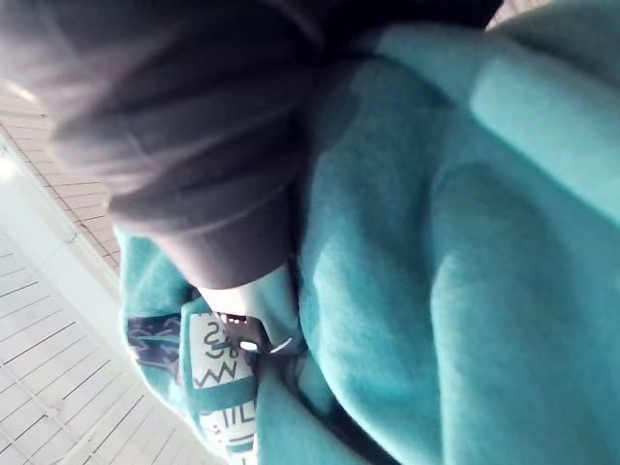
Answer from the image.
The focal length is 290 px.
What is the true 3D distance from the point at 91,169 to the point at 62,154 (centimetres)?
0.4 cm.
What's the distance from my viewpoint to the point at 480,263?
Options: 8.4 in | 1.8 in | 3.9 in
1.8 in
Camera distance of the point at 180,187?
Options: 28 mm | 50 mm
50 mm
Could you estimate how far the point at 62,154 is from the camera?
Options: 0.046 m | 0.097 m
0.046 m
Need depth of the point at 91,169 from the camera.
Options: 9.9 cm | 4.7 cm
4.7 cm
